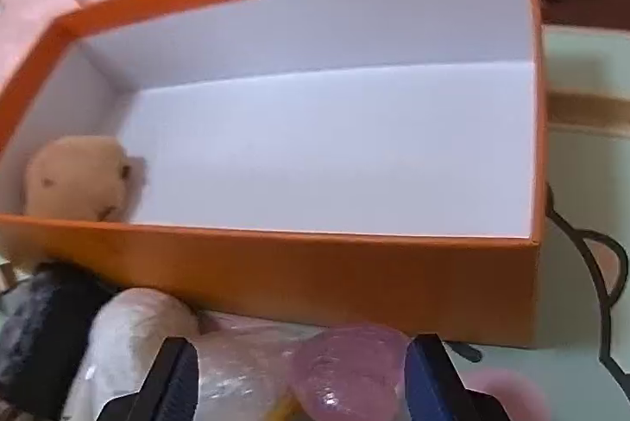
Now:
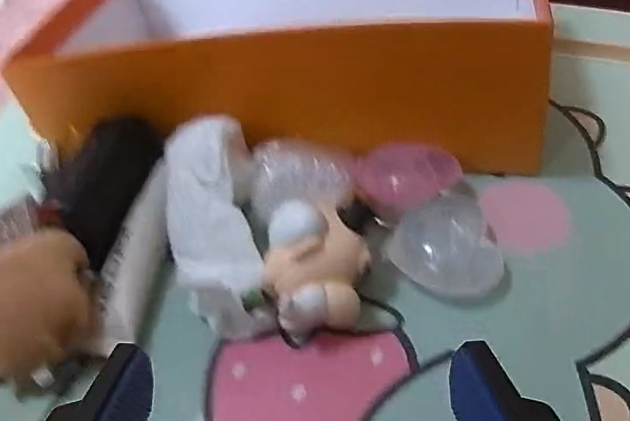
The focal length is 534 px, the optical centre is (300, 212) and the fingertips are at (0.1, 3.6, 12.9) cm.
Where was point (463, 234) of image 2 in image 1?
out of view
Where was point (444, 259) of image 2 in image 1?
out of view
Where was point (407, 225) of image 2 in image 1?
out of view
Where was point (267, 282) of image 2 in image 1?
out of view
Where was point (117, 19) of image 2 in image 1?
[66, 91]
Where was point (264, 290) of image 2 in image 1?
out of view
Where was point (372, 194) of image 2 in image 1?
[306, 411]
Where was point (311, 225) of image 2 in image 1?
out of view
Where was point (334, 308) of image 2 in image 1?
out of view
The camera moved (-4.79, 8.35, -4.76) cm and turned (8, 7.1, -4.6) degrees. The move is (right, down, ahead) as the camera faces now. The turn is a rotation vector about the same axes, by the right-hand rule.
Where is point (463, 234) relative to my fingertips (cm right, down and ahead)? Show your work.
In image 1: out of view, so can't triangulate
Estimated depth ≈ 17.3 cm
Right of the camera ≈ 5.5 cm
Down from the camera ≈ 0.7 cm
Offset = (right, down, depth) - fingertips = (5.5, 0.7, 17.3) - (0.1, 3.6, 12.9) = (5.4, -2.9, 4.4) cm
Between the fingers? no
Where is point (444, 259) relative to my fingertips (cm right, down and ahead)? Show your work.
In image 1: out of view, so can't triangulate
Estimated depth ≈ 17.2 cm
Right of the camera ≈ 4.8 cm
Down from the camera ≈ 1.6 cm
Offset = (right, down, depth) - fingertips = (4.8, 1.6, 17.2) - (0.1, 3.6, 12.9) = (4.7, -2.0, 4.3) cm
Between the fingers? no
